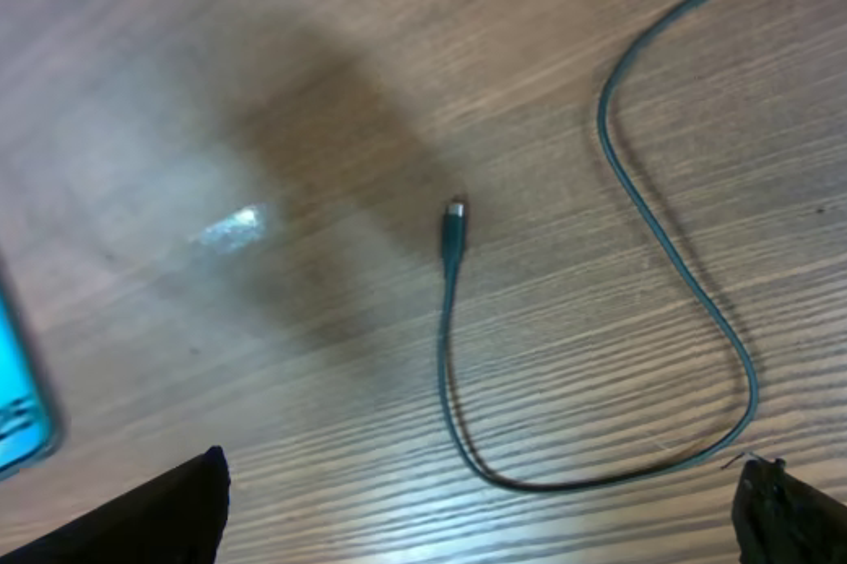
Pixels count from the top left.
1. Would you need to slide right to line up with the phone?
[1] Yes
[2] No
2
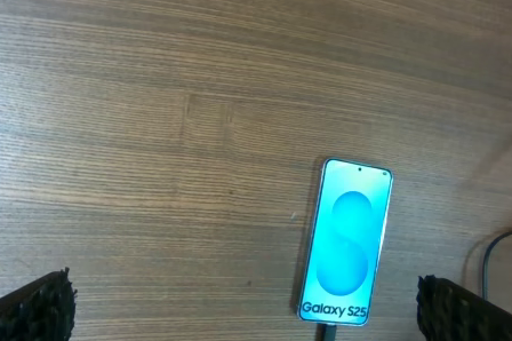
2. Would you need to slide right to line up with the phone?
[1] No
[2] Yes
2
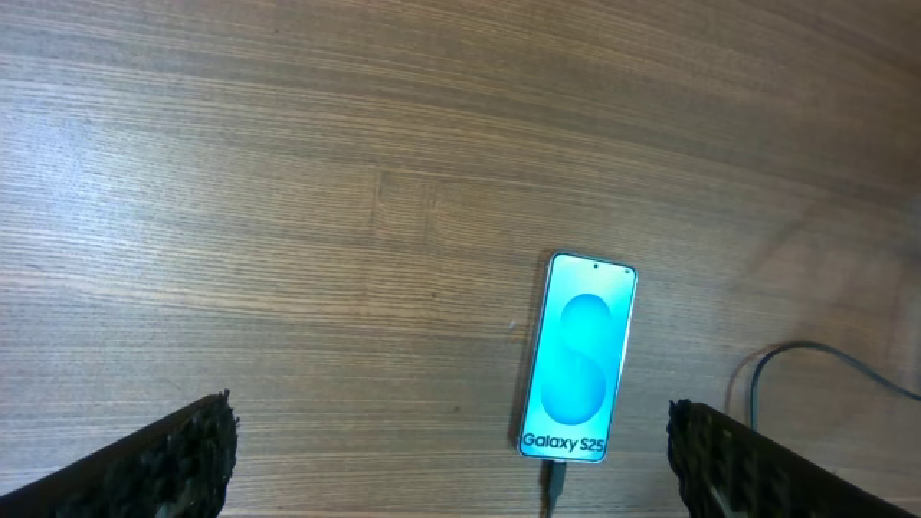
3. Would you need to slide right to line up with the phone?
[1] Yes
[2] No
1
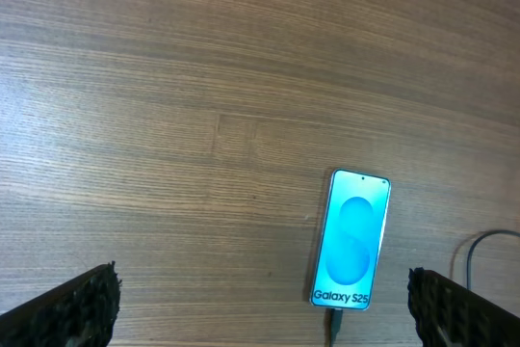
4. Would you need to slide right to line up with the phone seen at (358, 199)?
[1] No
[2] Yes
2
